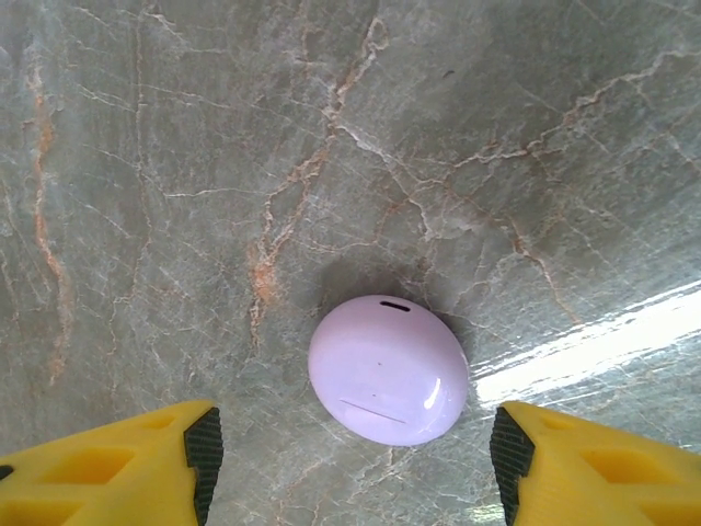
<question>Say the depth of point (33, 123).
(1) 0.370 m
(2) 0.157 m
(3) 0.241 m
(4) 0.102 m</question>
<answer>2</answer>
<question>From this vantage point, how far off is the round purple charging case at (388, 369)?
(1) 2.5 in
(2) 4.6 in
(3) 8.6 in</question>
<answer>2</answer>
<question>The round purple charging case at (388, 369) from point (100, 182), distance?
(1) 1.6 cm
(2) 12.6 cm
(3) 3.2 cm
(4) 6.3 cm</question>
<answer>2</answer>
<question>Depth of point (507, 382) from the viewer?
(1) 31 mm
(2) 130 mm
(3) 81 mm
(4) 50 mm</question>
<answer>2</answer>
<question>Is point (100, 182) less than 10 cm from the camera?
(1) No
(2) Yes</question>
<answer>1</answer>
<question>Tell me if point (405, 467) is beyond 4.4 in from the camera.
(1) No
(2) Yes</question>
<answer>2</answer>
